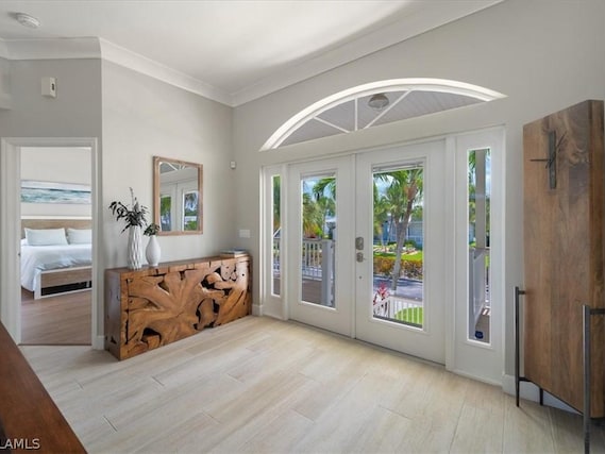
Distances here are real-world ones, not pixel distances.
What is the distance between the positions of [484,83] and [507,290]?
1.56 metres

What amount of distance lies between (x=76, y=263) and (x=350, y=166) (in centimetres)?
502

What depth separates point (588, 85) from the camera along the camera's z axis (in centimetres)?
181

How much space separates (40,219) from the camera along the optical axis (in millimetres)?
5782

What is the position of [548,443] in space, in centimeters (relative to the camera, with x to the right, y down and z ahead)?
(139, 122, 165)

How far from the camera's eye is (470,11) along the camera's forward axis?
2230mm

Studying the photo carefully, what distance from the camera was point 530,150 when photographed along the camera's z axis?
186 centimetres

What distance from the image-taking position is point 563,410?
192cm

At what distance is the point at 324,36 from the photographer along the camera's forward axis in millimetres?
2730

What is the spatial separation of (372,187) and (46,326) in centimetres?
404

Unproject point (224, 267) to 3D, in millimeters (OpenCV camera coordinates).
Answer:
(-932, 485, 3542)

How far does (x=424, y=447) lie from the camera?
1630 millimetres

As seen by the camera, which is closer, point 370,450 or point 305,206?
point 370,450

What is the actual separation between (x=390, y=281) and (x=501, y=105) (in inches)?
66.4

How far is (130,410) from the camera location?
194 centimetres

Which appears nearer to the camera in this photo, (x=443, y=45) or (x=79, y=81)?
(x=443, y=45)

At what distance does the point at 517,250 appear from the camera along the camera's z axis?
82.3 inches

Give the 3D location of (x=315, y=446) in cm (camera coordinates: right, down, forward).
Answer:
(7, 123, 165)

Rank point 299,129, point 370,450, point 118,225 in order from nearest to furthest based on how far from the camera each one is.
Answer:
1. point 370,450
2. point 118,225
3. point 299,129

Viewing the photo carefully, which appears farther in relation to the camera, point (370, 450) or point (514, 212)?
point (514, 212)

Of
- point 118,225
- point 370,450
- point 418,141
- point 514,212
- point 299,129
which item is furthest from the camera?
point 299,129

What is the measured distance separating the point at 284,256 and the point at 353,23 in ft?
8.19

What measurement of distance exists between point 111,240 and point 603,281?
12.4 feet
